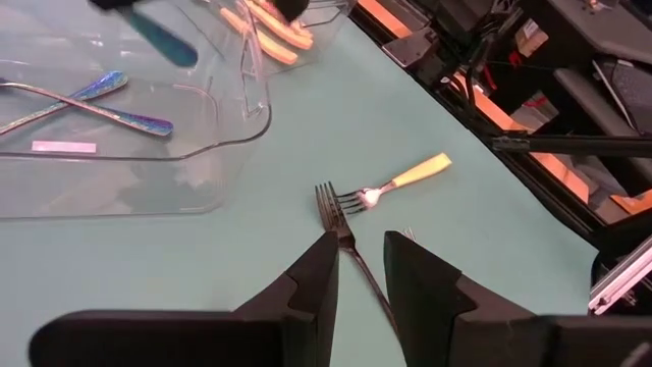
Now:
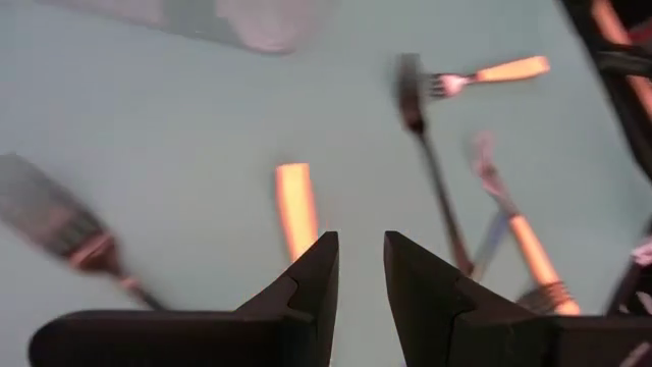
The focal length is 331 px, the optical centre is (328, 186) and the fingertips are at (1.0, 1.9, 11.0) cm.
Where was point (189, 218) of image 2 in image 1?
out of view
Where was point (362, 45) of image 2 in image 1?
[282, 185]
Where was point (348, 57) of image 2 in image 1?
[271, 198]
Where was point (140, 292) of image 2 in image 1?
out of view
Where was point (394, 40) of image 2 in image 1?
[310, 173]
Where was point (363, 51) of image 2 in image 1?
[283, 189]
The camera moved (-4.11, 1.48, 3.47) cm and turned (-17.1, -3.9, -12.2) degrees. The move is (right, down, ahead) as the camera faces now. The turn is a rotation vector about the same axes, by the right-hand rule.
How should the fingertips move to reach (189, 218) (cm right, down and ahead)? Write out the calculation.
In image 1: out of view, so can't triangulate
Estimated depth ~ 19.3 cm
Right of the camera = (x - centre x) * depth / focal length = (189 - 328) * 19.3 / 331 = -8.1 cm
Down from the camera = (y - centre y) * depth / focal length = (218 - 186) * 19.3 / 331 = 1.9 cm
Offset = (right, down, depth) - fingertips = (-8.1, 1.9, 19.3) - (1.0, 1.9, 11.0) = (-9.1, 0.0, 8.3) cm
Between the fingers? no
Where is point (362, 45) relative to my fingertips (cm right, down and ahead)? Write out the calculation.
In image 1: (282, 185)
Lens distortion: small
Corrected for the turn = (282, 185) rotated by (17.1, 3.9, 12.2) degrees = (315, 76)
Shift in x = 315 - 362 = -47 px
Pixels from centre = 315 - 328 = -13 px
Depth = (focal length * move right - pixels from centre * move ahead) / shift = (331 * (-4.11) - (-13) * 3.47) / (-47) = (-1360.41 - (-45.11)) / (-47) = -1315.3 / (-47) = 28.0 cm
Right of the camera = (x - centre x) * depth / focal length = (362 - 328) * 28.0 / 331 = 2.9 cm
Down from the camera = (y - centre y) * depth / focal length = (45 - 186) * 28.0 / 331 = -11.9 cm
Offset = (right, down, depth) - fingertips = (2.9, -11.9, 28.0) - (1.0, 1.9, 11.0) = (1.9, -13.8, 17.0) cm
Between the fingers? no
